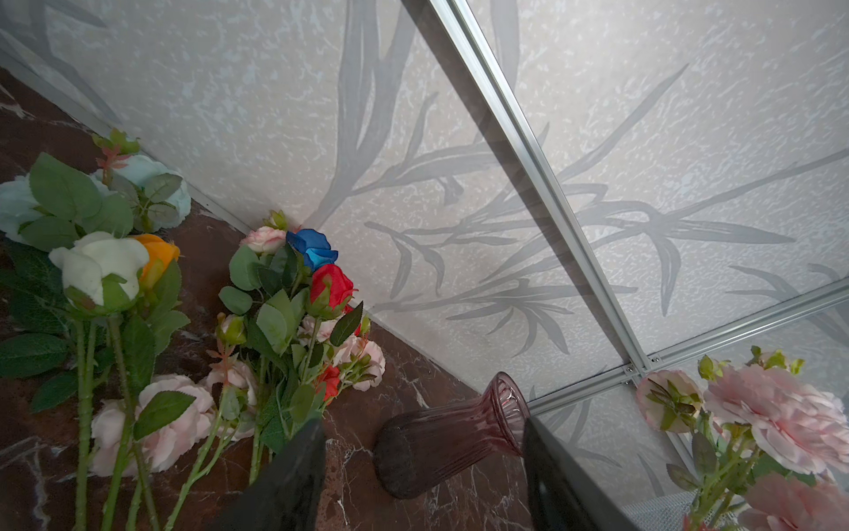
find the forward offset of the orange bloom seen at [163, 251] from the fingertips along the gripper's axis
A rough figure will do. Tell me briefly. -> Close to 213 mm.
Left or right of the claw is the dark red ribbed vase seen at [431, 443]? Tell me briefly. -> Easy: right.
Could you estimate how far the long leafy green stem seen at [84, 355] is from the fingertips of the gripper? A rough figure will do. Use a full sentence. -> The fingertips are 308 mm from the long leafy green stem seen at [84, 355].
In this picture, the orange bloom seen at [163, 251] is left of the gripper or right? Tell me briefly. -> Hmm, left.
What is the projected distance from the fingertips to the dark red ribbed vase seen at [431, 443] along the approach direction? A rough figure will do. Tell me briefly. -> Roughly 193 mm.
